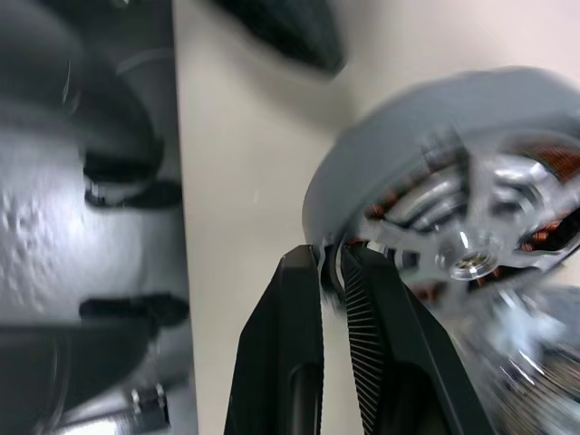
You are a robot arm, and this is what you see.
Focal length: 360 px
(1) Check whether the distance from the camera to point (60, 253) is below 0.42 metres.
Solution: No
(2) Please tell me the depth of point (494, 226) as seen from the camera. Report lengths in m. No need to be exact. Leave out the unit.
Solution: 0.09
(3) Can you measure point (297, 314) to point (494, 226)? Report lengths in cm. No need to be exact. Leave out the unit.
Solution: 6
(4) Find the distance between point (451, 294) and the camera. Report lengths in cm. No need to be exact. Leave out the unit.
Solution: 11
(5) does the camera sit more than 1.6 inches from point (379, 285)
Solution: Yes
